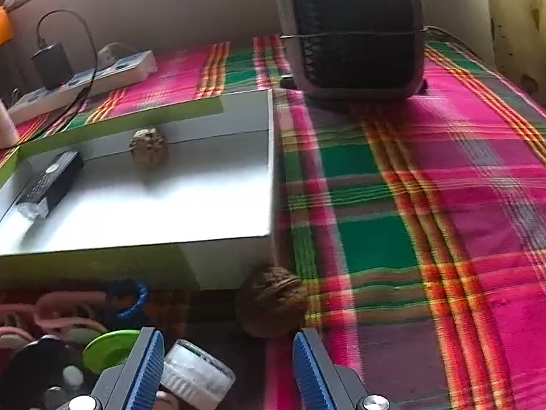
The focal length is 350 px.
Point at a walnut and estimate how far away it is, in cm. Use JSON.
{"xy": [273, 294], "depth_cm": 13.5}
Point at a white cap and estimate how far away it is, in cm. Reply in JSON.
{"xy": [194, 374], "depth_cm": 12.2}
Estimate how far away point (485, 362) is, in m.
0.11
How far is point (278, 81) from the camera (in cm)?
32.9
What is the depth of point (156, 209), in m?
0.22
